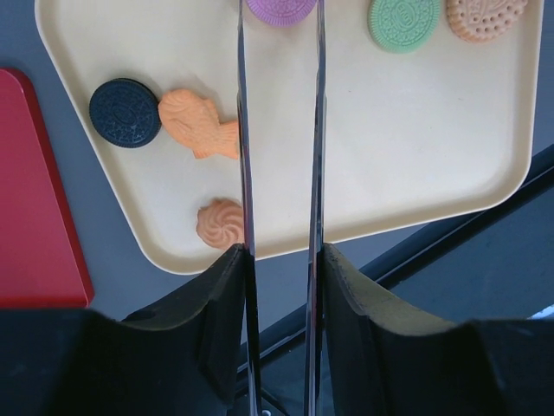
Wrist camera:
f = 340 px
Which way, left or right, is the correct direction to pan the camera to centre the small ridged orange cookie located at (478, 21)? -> right
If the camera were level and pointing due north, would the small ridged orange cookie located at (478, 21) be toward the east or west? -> east
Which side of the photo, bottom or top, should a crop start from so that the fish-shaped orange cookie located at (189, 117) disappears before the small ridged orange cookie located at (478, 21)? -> bottom
